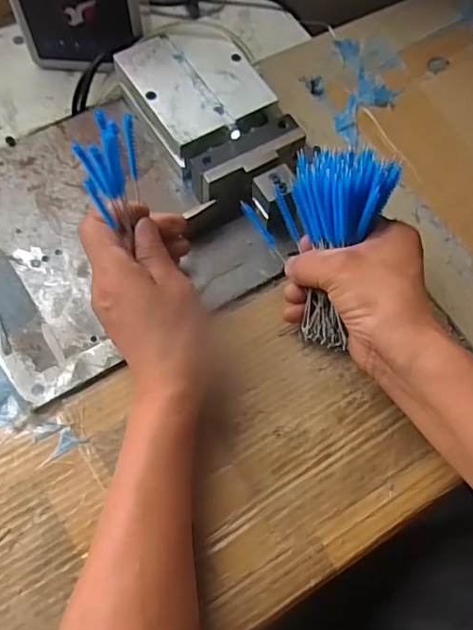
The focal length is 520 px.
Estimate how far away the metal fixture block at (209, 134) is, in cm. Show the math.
Opposite edges: (135, 43), (249, 199)
Real size ≈ 16.5 cm
Apparent size = sqrt((249 - 135)^2 + (199 - 43)^2) = 193 px
Depth = focal length * real size / apparent size = 520 * 16.5 / 193 = 44.5 cm
